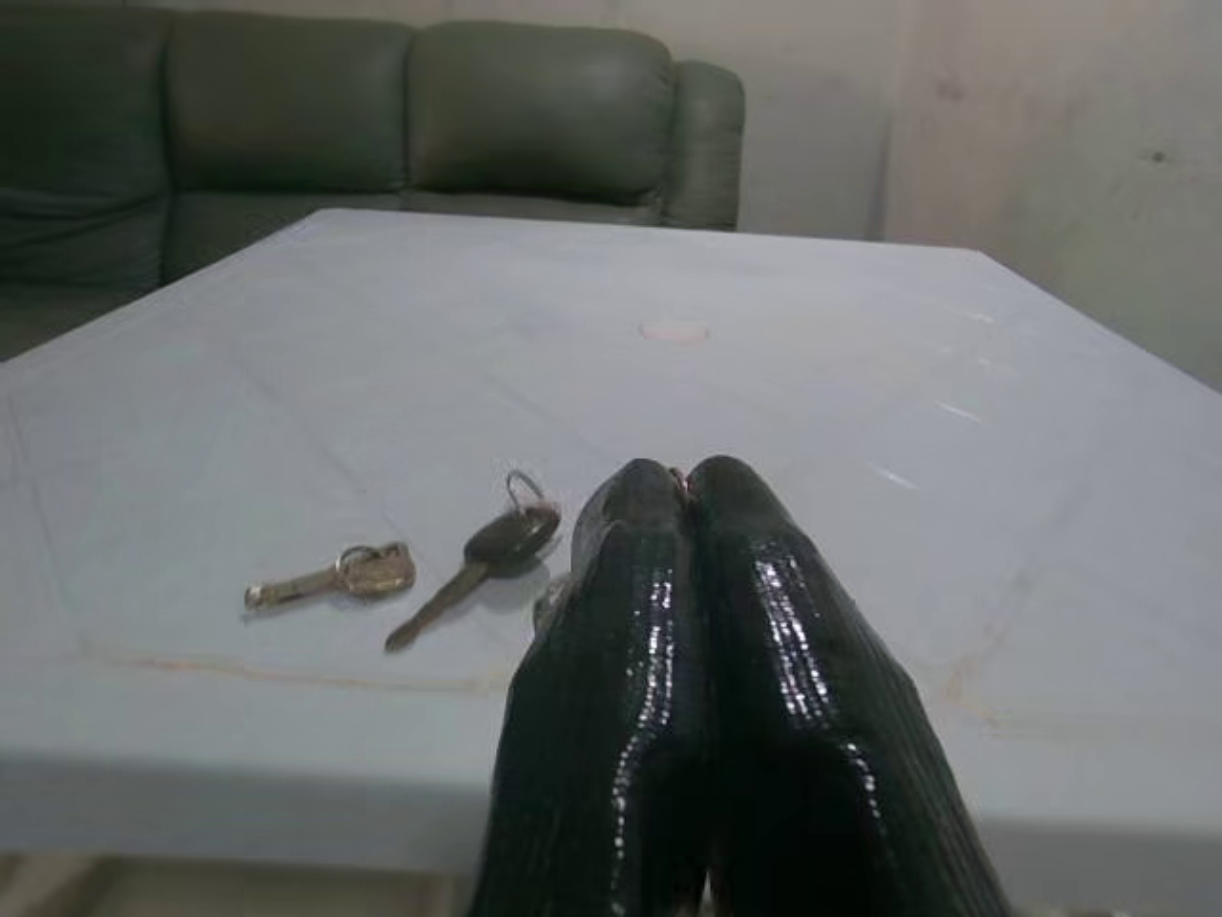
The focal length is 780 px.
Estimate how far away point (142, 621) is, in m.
0.26
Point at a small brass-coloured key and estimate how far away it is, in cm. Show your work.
Position in the image: (363, 572)
Edge pixels: (245, 592), (413, 565)
Span in pixels = √((413 − 245)² + (592 − 565)²) = 170 px
Actual span ≈ 5.7 cm
Depth = focal length × actual span / span in pixels = 780 × 5.7 / 170 = 26.2 cm
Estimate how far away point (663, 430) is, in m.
0.41
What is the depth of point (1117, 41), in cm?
98.7
